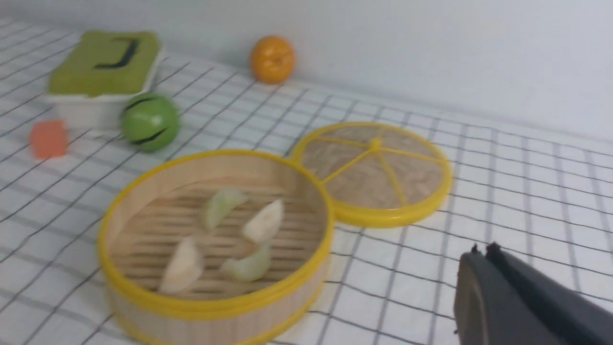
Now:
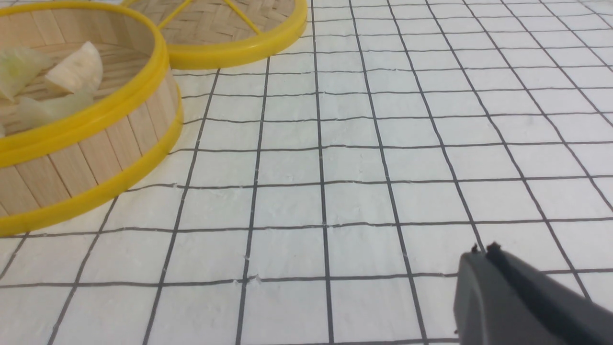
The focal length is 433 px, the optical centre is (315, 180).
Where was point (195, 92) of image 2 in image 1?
[340, 249]
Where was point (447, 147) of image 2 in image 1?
out of view
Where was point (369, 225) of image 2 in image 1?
out of view
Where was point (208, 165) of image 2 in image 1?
[335, 335]
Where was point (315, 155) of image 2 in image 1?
out of view
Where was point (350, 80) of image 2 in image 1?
hidden
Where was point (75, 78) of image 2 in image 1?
[262, 230]
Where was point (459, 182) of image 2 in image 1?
out of view
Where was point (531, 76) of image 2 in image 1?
out of view
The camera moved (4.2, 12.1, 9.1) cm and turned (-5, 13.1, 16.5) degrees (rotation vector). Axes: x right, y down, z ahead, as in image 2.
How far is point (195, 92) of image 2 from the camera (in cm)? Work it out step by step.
Match in image 1: (340, 249)
Lens distortion: small
With the camera's turn undone = (340, 249) rotated by (5, -13.1, -16.5) degrees = (255, 216)
Parallax in y = 216 - 92 = 124 px
Pixels from centre = 216 - 180 = 36 px
Depth = (focal length · move down - pixels from centre · move ahead) / parallax = (433 · 12.1 - 36 · 9.1) / 124 = (5239.3 - 327.6) / 124 = 4911.7 / 124 = 39.6 cm
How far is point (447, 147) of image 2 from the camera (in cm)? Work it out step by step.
Match in image 1: out of view, so can't triangulate
Estimated depth ≈ 33.6 cm
